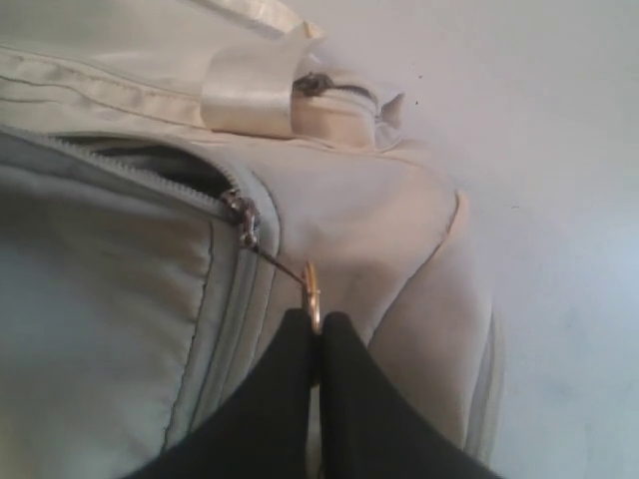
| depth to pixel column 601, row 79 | 0.410 metres |
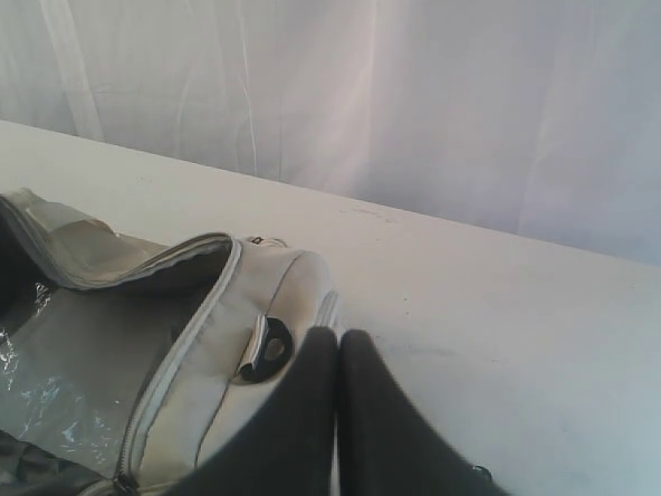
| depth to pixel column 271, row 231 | 0.768 metres |
